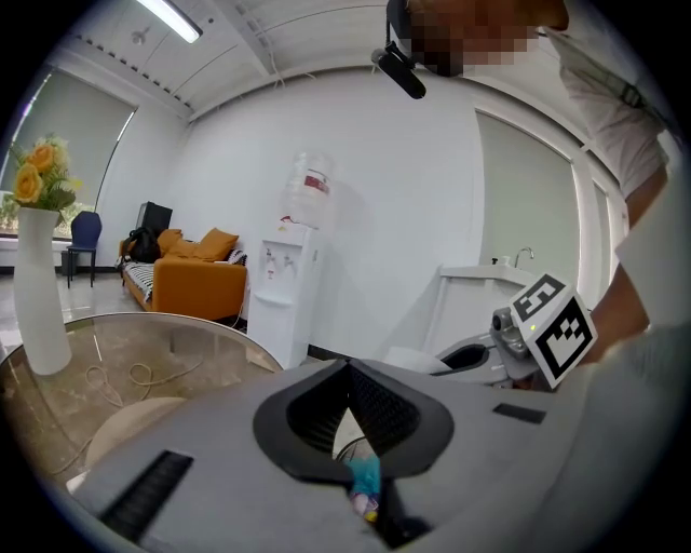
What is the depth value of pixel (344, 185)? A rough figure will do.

roughly 1.05 meters

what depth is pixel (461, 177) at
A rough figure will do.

roughly 0.88 meters

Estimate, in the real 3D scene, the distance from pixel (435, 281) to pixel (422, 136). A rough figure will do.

roughly 1.07 meters

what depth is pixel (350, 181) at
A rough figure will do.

roughly 1.04 meters

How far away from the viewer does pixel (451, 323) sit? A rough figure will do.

roughly 0.72 meters

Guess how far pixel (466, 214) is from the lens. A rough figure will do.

roughly 0.89 meters

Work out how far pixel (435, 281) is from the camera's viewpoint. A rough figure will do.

roughly 0.94 meters

